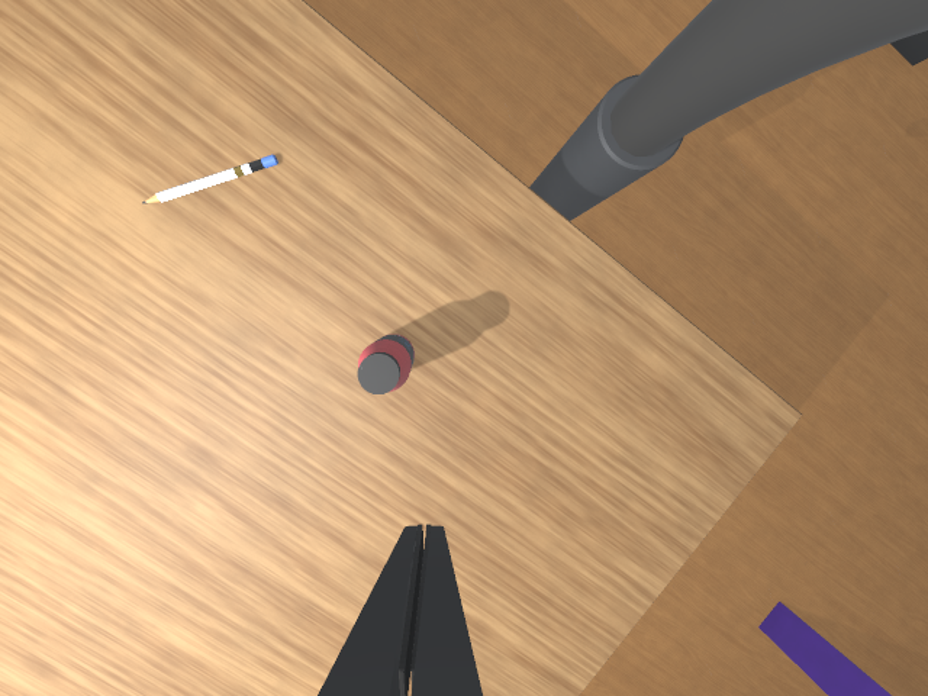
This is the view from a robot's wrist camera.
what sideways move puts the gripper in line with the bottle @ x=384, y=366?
Left: 4.7 cm

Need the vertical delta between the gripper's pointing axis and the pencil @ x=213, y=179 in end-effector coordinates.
Up: 9.4 cm

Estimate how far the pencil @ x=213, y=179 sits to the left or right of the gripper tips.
Left: 22.5 cm

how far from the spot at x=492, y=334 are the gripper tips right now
35.0 cm

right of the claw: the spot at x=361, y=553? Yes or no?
No

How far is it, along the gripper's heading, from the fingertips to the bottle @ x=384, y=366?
20.4 cm

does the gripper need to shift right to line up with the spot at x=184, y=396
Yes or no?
No

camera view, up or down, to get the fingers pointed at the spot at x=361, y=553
Down

